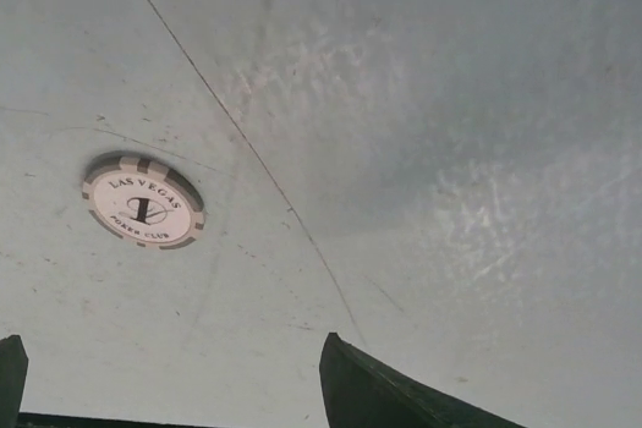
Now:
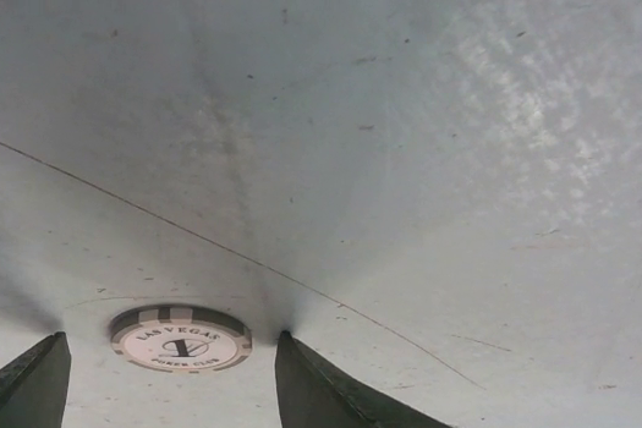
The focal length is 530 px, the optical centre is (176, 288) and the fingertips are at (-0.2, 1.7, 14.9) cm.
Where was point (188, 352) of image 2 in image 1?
[146, 217]
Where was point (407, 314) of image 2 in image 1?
[339, 240]
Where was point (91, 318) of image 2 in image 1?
[76, 149]
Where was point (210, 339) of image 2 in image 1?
[172, 207]
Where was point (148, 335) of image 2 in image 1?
[120, 183]
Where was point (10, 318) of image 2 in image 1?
[2, 124]
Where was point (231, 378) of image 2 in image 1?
[169, 266]
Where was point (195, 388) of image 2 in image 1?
[132, 270]
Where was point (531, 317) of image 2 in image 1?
[431, 277]
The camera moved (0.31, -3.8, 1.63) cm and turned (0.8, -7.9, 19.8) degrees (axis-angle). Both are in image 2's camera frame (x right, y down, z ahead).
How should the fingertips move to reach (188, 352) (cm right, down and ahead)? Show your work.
In image 1: (146, 217)
Lens distortion: small
Without the rotation = (146, 217) rotated by (-0.8, 7.9, -19.8) degrees = (197, 226)
Disparity in y = 226 - 352 = -126 px
Pixels from centre = 226 - 288 = -62 px
Depth = (focal length * move down - pixels from centre * move ahead) / disparity = (530 * (-3.8) - (-62) * 1.63) / (-126) = (-2014 - (-101.06)) / (-126) = -1912.94 / (-126) = 15.2 cm
Right of the camera = (x - centre x) * depth / focal length = (188 - 176) * 15.2 / 530 = 0.3 cm
Down from the camera = (y - centre y) * depth / focal length = (352 - 288) * 15.2 / 530 = 1.8 cm
Offset = (right, down, depth) - fingertips = (0.3, 1.8, 15.2) - (-0.2, 1.7, 14.9) = (0.5, 0.1, 0.3) cm
If I closed now, would that point be between the fingertips? yes
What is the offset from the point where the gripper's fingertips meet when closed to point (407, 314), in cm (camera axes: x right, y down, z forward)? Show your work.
In image 1: (339, 240)
Lens distortion: small
Without the rotation = (339, 240) rotated by (-0.8, 7.9, -19.8) degrees = (395, 177)
Disparity in y = 177 - 314 = -137 px
Pixels from centre = 177 - 288 = -111 px
Depth = (focal length * move down - pixels from centre * move ahead) / disparity = (530 * (-3.8) - (-111) * 1.63) / (-137) = (-2014 - (-180.93)) / (-137) = -1833.07 / (-137) = 13.4 cm
Right of the camera = (x - centre x) * depth / focal length = (407 - 176) * 13.4 / 530 = 5.8 cm
Down from the camera = (y - centre y) * depth / focal length = (314 - 288) * 13.4 / 530 = 0.7 cm
Offset = (right, down, depth) - fingertips = (5.8, 0.7, 13.4) - (-0.2, 1.7, 14.9) = (6.0, -1.0, -1.5) cm
If I closed now, would that point be between the fingertips? no
